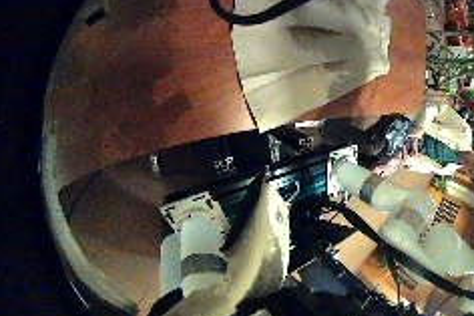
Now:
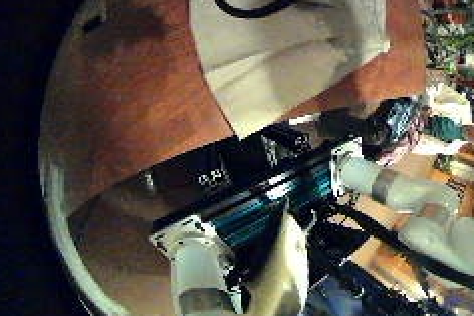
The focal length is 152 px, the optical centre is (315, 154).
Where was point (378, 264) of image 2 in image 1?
[366, 273]
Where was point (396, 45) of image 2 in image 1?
[397, 68]
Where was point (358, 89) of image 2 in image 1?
[360, 103]
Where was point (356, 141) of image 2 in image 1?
[353, 148]
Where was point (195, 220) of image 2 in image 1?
[206, 197]
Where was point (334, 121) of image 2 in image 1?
[334, 128]
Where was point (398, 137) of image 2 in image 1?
[394, 151]
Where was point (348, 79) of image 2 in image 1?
[352, 94]
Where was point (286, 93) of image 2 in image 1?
[300, 100]
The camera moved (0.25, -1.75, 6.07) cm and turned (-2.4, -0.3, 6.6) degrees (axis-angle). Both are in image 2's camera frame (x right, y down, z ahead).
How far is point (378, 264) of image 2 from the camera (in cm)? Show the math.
Match in image 1: (366, 273)
Lens distortion: too large to triangulate
Estimated depth ≈ 365.5 cm
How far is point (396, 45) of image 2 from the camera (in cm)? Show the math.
Match in image 1: (397, 68)
Lens distortion: too large to triangulate
Estimated depth ≈ 37.0 cm
